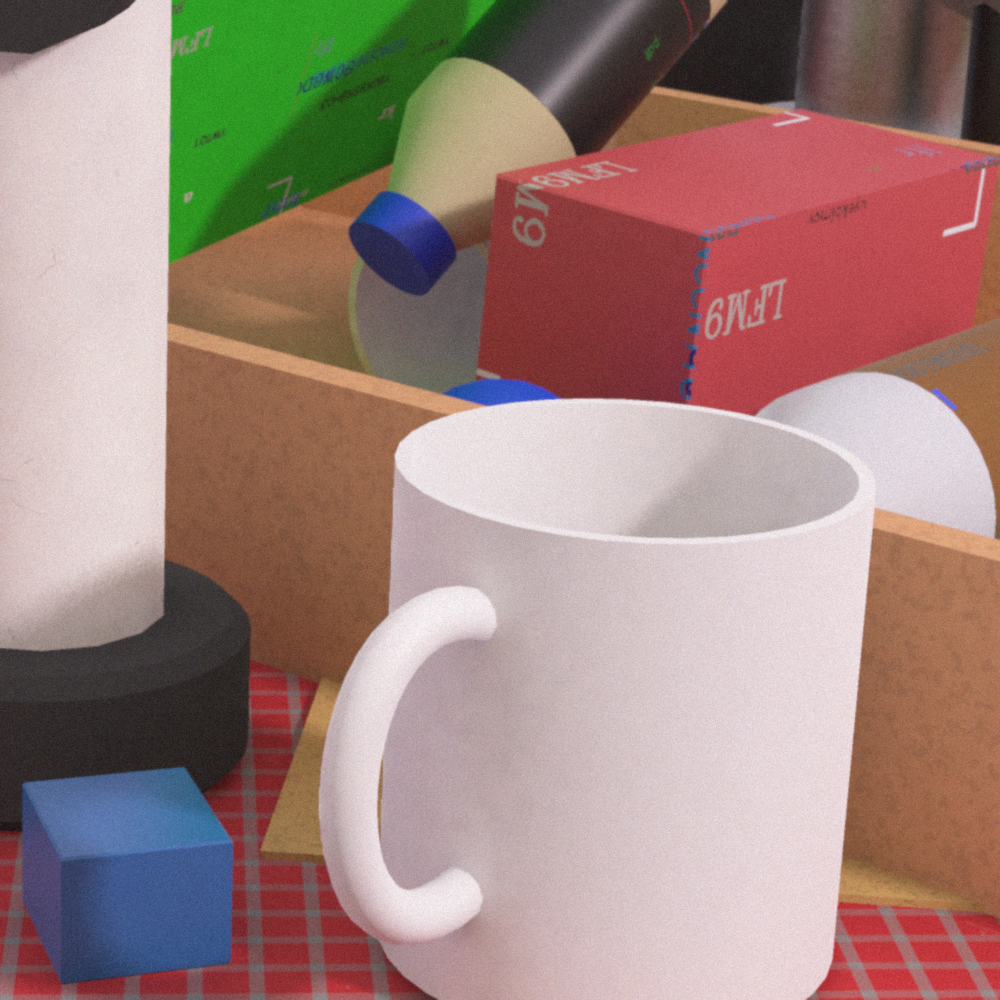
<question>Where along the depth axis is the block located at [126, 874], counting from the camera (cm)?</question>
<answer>about 53.6 cm</answer>
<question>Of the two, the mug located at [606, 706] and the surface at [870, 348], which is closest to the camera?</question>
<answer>the mug located at [606, 706]</answer>
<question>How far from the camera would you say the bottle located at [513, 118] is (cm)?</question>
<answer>about 83.1 cm</answer>
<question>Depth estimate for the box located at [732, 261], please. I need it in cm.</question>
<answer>about 75.6 cm</answer>
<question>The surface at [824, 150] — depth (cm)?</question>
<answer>about 85.0 cm</answer>
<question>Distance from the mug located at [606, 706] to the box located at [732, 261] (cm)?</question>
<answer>about 27.4 cm</answer>
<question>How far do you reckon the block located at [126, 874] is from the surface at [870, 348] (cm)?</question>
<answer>about 36.4 cm</answer>
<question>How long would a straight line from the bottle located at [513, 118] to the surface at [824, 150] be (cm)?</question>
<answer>about 9.5 cm</answer>
